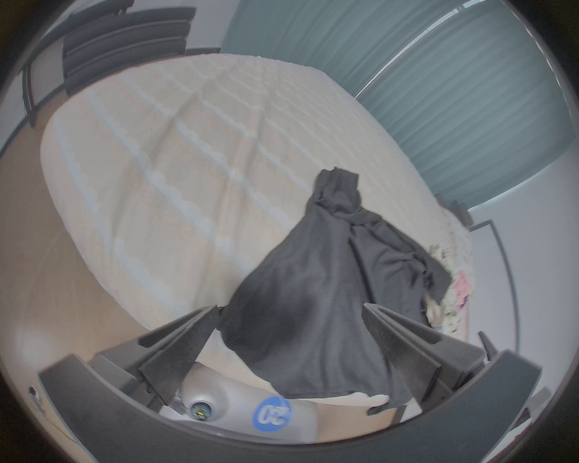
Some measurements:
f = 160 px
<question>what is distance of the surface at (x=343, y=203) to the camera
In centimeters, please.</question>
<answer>~25.0 cm</answer>
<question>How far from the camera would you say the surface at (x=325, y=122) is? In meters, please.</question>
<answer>~0.373 m</answer>
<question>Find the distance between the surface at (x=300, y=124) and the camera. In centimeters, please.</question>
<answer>~30.4 cm</answer>
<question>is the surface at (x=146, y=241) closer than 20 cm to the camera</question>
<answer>Yes</answer>
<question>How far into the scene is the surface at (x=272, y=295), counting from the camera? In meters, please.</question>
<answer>~0.150 m</answer>
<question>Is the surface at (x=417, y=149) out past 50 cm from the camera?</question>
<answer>Yes</answer>
